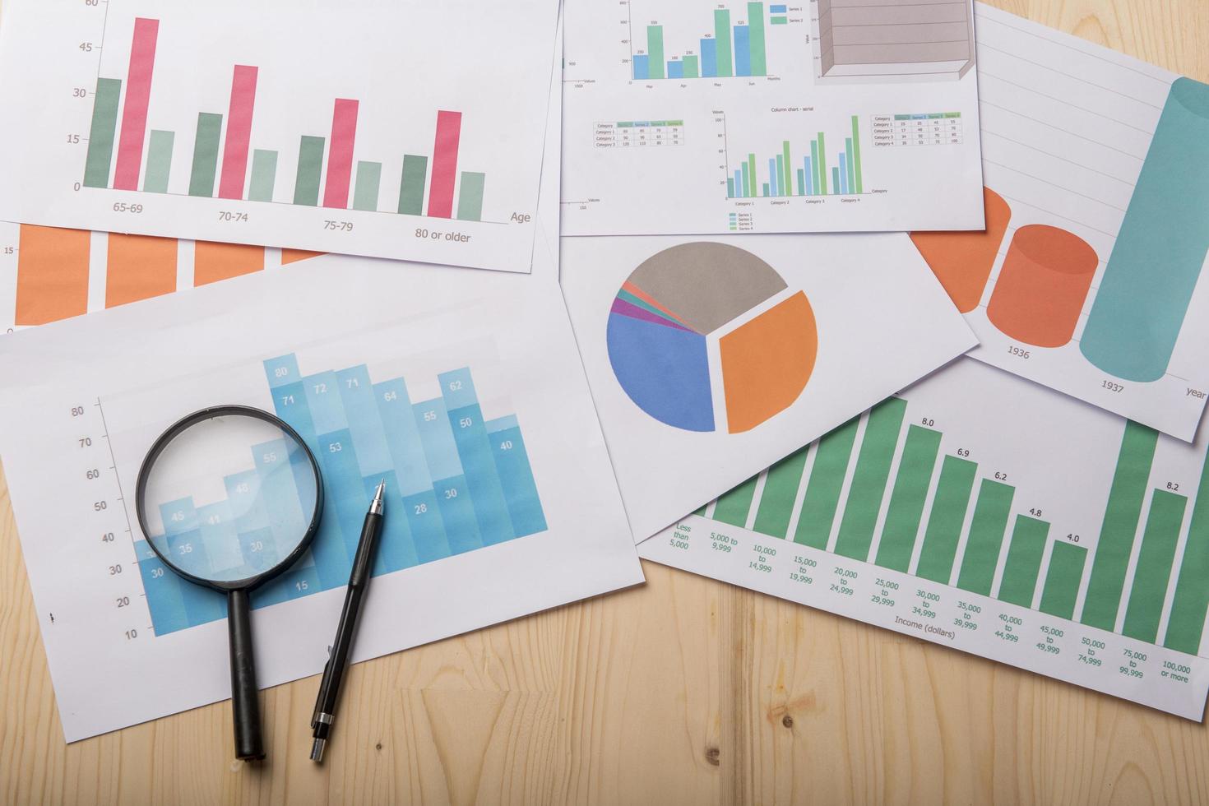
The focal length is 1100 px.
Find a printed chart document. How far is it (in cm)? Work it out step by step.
Location: (743, 350)
Edge pixels: (591, 386), (947, 300)
Span in the image = √((947 − 591)² + (386 − 300)²) = 366 px
Real span ≈ 18.6 cm
Depth = focal length × real span / span in the image = 1100 × 18.6 / 366 = 55.9 cm
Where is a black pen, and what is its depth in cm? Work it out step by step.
Location: (347, 625)
Edge pixels: (313, 760), (383, 480)
Span in the image = √((383 − 313)² + (760 − 480)²) = 289 px
Real span ≈ 13.9 cm
Depth = focal length × real span / span in the image = 1100 × 13.9 / 289 = 52.9 cm
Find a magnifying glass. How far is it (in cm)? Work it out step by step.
Location: (232, 522)
Edge pixels: (223, 406), (249, 757)
Span in the image = √((249 − 223)² + (757 − 406)²) = 352 px
Real span ≈ 16.9 cm
Depth = focal length × real span / span in the image = 1100 × 16.9 / 352 = 52.8 cm
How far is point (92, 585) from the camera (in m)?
0.535
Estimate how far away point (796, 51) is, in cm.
56.8
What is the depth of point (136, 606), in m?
0.534
